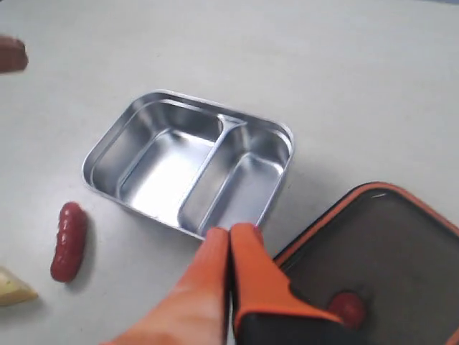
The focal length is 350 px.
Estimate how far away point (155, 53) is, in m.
0.594
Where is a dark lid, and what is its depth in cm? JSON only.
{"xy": [381, 251], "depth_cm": 34.5}
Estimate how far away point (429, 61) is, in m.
0.471
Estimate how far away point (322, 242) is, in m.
0.360
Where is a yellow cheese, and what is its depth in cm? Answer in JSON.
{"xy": [13, 287], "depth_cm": 37.1}
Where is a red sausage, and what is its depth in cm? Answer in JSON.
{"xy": [69, 239], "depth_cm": 39.3}
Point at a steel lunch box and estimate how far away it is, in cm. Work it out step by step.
Location: (191, 162)
Endpoints: (166, 224), (207, 101)
Size in pixels = sqrt((207 - 166)^2 + (224 - 101)^2) = 130 px
Real size ≈ 15.1 cm
Depth = focal length * real size / size in pixels = 350 * 15.1 / 130 = 40.7 cm
